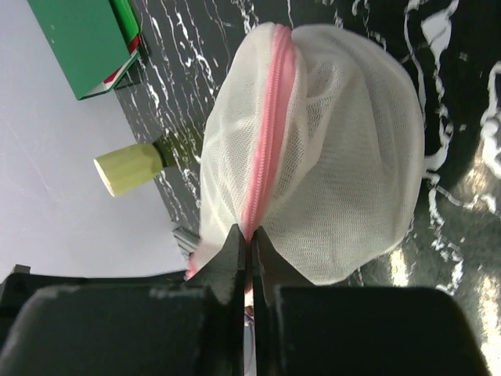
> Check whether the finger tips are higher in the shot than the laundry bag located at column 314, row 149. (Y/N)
N
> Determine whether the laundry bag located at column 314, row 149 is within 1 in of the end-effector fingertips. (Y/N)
N
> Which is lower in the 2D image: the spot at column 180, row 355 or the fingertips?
the spot at column 180, row 355
